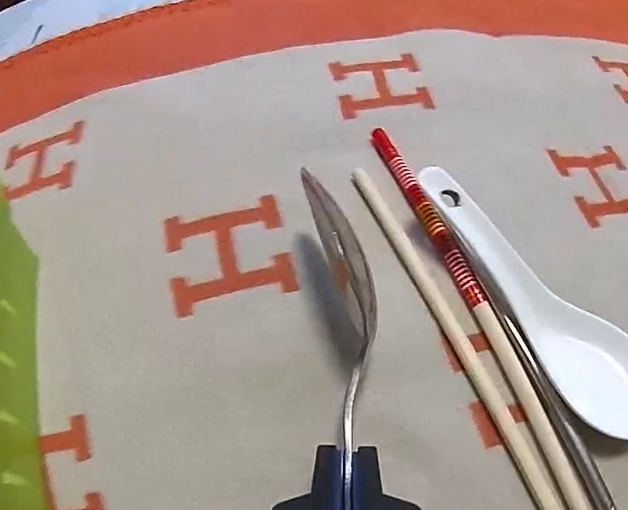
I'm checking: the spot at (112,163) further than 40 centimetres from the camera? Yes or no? no
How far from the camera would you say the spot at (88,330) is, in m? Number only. 0.167
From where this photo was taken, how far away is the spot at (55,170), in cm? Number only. 20.9
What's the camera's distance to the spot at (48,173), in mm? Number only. 208
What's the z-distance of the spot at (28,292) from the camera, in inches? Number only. 6.6
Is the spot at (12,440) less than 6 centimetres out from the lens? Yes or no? no
